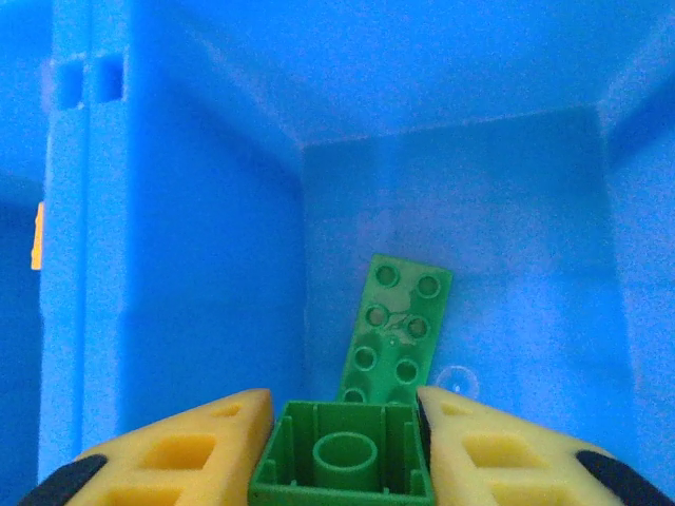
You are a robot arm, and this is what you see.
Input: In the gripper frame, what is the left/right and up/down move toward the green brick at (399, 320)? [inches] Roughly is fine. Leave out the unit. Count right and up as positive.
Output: (1, -1)
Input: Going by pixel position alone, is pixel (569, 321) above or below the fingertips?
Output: above
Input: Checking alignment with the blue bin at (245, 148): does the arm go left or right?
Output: left
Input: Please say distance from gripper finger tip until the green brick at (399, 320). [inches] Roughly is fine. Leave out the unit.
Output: 3
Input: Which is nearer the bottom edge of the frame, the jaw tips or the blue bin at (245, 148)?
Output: the jaw tips
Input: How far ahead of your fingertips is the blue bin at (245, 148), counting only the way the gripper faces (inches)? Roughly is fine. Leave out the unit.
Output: 3
